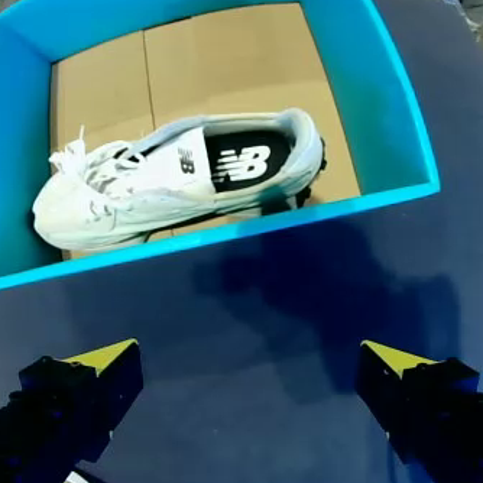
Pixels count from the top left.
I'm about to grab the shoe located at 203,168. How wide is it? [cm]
That'd be about 8.0 cm.
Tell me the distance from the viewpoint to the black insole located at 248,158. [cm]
Estimated at 27.4 cm.
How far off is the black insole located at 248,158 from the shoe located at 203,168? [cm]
Around 7.2 cm, point to point.
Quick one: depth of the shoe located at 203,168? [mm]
Close to 213 mm.
